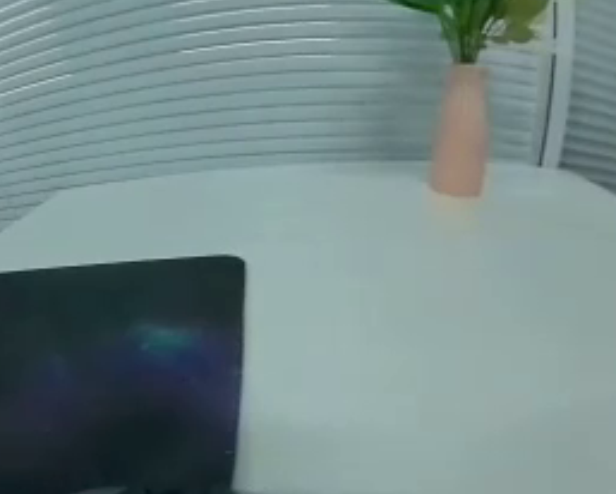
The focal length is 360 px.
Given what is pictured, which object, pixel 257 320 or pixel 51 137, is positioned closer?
pixel 257 320

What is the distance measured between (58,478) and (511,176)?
0.590 meters

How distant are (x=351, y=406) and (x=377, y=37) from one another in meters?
0.504

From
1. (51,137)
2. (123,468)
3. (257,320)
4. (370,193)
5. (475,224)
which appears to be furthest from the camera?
(51,137)

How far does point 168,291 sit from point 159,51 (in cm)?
41.5

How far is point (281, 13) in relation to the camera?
47.6 centimetres

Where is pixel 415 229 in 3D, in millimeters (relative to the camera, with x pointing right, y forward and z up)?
(95, 334, 17)

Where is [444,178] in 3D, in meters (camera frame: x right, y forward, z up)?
(0.147, 0.407, 0.074)

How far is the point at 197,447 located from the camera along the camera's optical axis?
126 mm

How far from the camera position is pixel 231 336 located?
192 mm

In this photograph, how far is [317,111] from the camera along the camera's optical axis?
0.535 metres

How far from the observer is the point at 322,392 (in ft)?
0.528

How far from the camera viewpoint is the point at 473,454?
0.136 m

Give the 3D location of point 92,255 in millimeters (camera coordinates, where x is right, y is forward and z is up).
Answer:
(-187, 281, -3)

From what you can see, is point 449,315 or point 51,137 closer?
point 449,315

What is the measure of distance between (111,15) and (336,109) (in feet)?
1.154

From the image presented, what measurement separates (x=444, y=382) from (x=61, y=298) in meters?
0.248

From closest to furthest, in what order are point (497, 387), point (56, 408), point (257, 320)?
point (56, 408), point (497, 387), point (257, 320)

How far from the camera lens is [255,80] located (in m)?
0.508

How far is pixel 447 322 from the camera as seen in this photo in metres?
0.215

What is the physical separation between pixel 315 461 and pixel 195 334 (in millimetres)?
99

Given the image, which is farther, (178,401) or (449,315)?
(449,315)

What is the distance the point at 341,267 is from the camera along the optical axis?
26.8 centimetres
